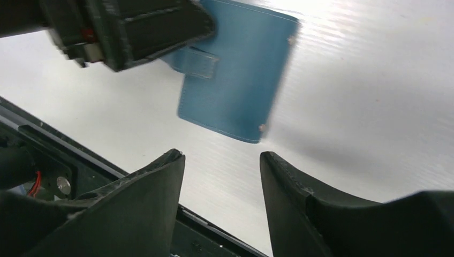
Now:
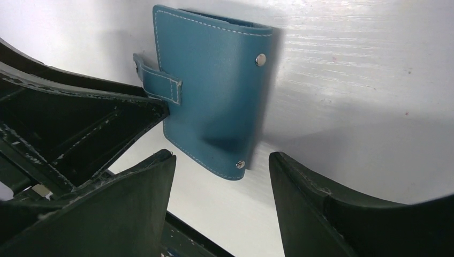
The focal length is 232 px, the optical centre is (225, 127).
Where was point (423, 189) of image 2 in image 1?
[375, 153]
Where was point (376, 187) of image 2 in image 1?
[348, 152]
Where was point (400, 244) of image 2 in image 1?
on the gripper
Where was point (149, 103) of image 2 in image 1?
moved
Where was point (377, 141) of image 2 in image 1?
[356, 119]
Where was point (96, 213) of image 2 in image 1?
on the gripper
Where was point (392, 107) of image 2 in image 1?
[369, 97]
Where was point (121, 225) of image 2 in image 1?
on the gripper
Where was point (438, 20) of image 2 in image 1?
[403, 49]
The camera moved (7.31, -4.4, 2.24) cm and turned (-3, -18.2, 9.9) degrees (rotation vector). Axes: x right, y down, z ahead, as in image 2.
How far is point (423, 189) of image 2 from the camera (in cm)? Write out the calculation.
Same point in image 1: (375, 153)
Lens distortion: small
Corrected for the turn = (375, 153) rotated by (3, 18.2, -9.9) degrees = (514, 105)
Shift in x = 514 - 423 = 91 px
Pixels from centre = 514 - 225 = 289 px
Depth = (focal length × move right - pixels from centre × move ahead) / shift = (232 × 7.31 - 289 × 2.24) / 91 = (1695.92 - 647.36) / 91 = 1048.56 / 91 = 11.5 cm
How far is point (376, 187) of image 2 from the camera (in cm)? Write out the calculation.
Same point in image 1: (348, 152)
Lens distortion: small
Corrected for the turn = (348, 152) rotated by (3, 18.2, -9.9) degrees = (468, 110)
Shift in x = 468 - 376 = 92 px
Pixels from centre = 468 - 225 = 243 px
Depth = (focal length × move right - pixels from centre × move ahead) / shift = (232 × 7.31 - 243 × 2.24) / 92 = (1695.92 - 544.32) / 92 = 1151.6 / 92 = 12.5 cm
